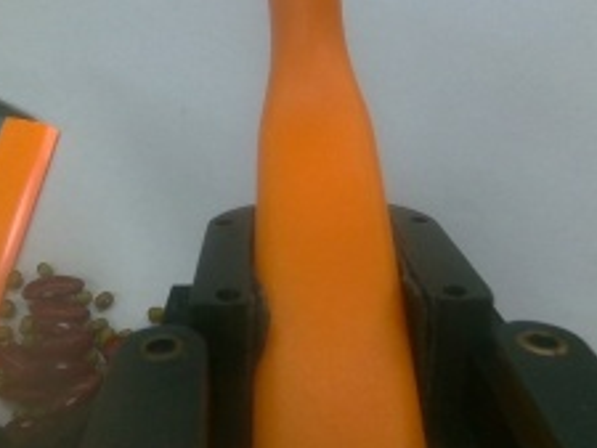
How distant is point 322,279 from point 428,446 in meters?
0.028

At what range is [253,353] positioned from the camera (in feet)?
0.263

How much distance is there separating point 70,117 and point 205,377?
0.513 ft

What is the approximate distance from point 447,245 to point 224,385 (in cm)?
4.1

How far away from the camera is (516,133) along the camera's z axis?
0.201m

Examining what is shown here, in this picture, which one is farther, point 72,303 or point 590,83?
point 590,83

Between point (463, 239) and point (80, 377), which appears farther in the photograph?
point (463, 239)

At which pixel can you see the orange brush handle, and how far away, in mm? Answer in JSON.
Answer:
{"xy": [317, 300], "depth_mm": 85}

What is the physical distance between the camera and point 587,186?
0.619ft

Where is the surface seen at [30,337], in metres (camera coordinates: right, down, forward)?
(-0.070, 0.030, 0.146)

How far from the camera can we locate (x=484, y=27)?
9.26 inches

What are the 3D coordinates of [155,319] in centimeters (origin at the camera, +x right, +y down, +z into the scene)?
(-3.8, 2.5, 15.2)

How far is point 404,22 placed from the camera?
234 mm

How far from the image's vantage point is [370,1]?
24.2 cm

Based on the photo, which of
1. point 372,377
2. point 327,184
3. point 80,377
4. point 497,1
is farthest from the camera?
point 497,1

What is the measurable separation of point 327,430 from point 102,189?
12.8cm

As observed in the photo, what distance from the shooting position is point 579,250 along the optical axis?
17.4cm

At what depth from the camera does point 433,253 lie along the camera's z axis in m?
0.091
